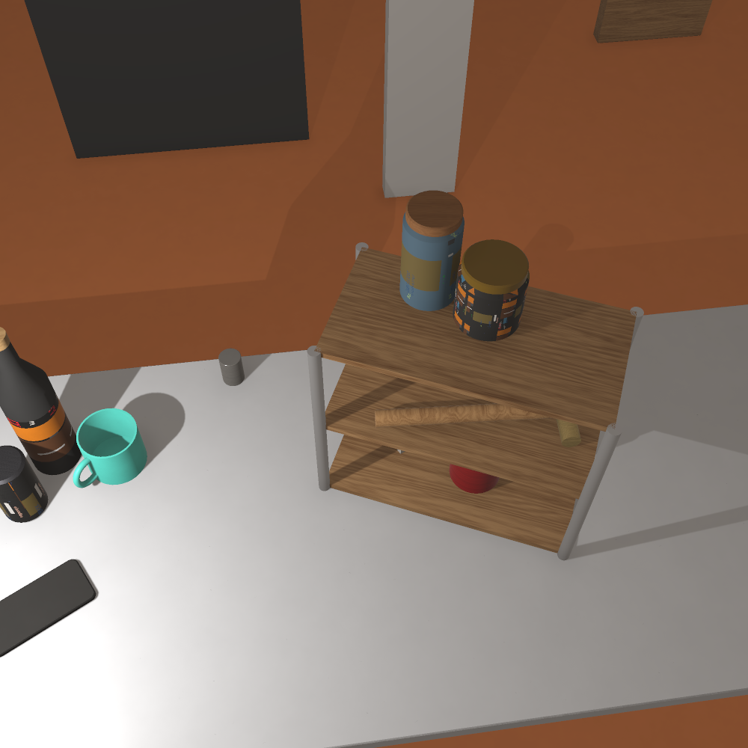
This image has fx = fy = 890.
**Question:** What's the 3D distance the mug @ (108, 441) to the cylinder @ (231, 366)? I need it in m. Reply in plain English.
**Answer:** Between the mug @ (108, 441) and the cylinder @ (231, 366), the distance is 0.23 m.

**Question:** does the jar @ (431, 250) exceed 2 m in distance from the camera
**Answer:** no

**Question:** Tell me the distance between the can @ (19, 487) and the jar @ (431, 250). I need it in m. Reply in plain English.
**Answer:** The can @ (19, 487) and the jar @ (431, 250) sit about 0.69 m from each other.

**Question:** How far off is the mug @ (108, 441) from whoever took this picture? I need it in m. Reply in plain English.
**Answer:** By my estimate, the mug @ (108, 441) is 1.43 m from the camera.

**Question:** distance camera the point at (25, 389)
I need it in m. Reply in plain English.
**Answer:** The image puts the point at (25, 389) at a depth of 1.24 m.

